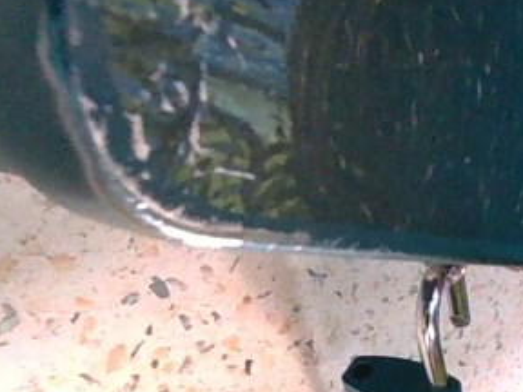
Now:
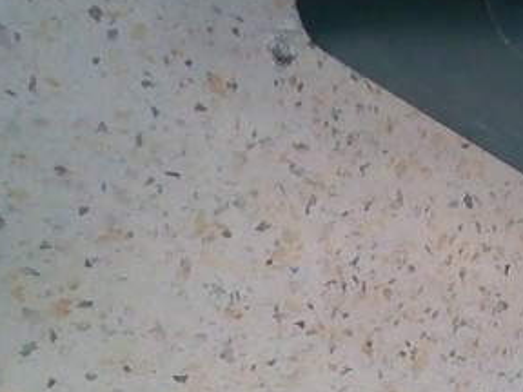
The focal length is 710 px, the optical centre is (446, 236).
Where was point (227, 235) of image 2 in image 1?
out of view
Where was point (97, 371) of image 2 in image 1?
out of view
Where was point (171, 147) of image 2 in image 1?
out of view
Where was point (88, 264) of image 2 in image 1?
out of view
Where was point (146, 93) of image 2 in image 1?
out of view
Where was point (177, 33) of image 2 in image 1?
out of view
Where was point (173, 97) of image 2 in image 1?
out of view
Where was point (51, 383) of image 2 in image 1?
out of view
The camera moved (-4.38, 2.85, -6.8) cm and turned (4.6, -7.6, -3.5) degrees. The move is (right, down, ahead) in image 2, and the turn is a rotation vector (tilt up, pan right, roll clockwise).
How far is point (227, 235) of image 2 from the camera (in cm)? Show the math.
Same point in image 1: out of view, so can't triangulate
Depth by eye ~ 15.6 cm
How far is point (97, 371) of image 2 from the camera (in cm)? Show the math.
Same point in image 1: out of view, so can't triangulate
Depth by eye ~ 14.0 cm
